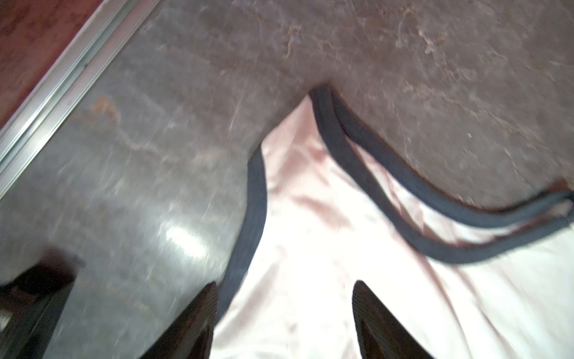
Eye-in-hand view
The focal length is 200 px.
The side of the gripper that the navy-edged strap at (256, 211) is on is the left.
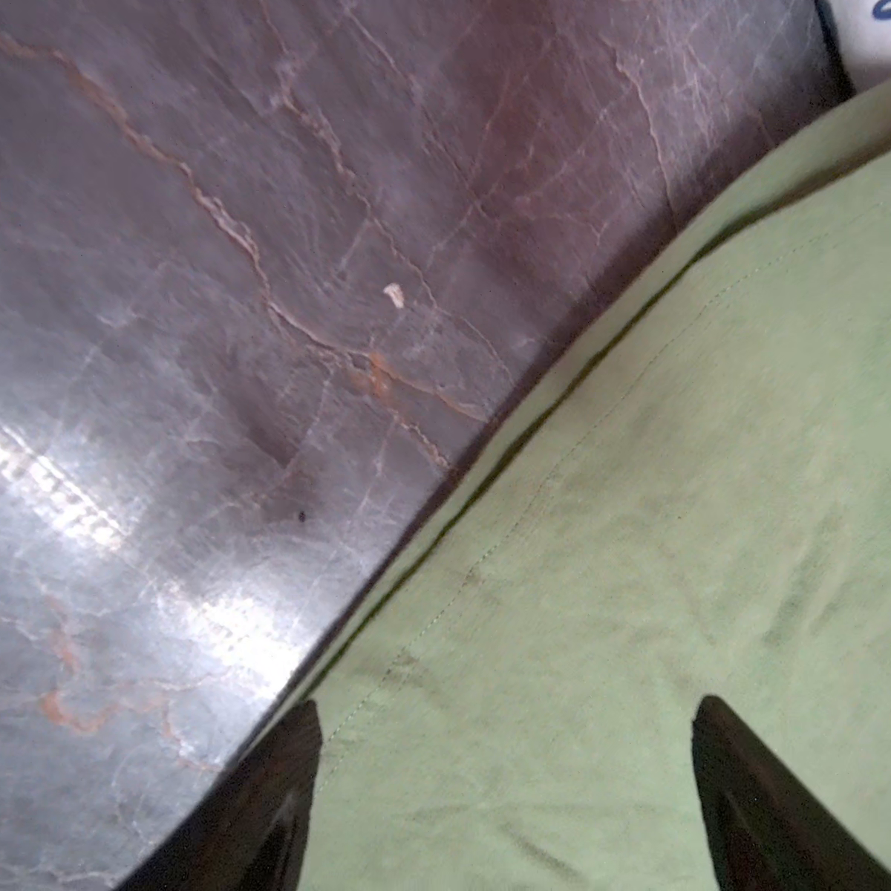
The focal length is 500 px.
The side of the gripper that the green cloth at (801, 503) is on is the right.
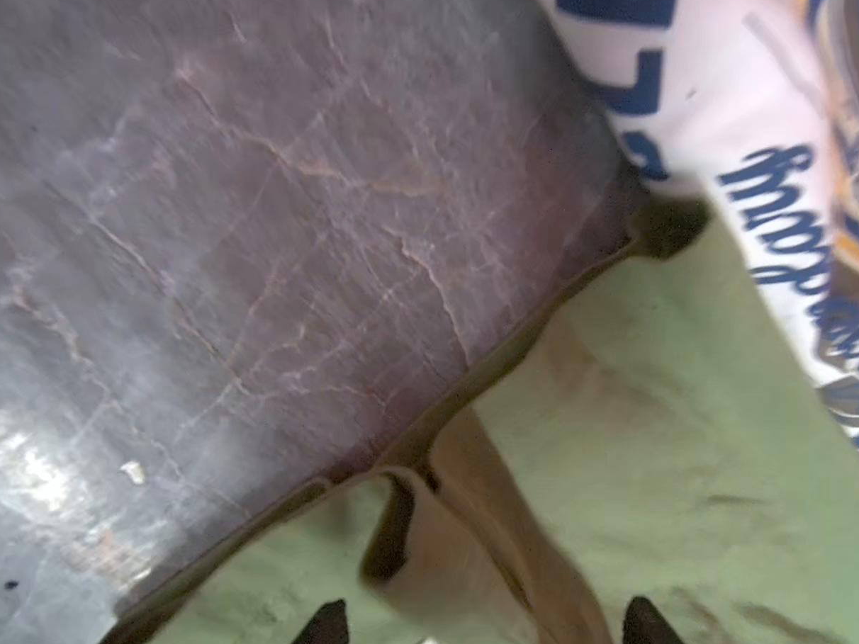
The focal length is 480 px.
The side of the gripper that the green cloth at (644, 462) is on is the right.
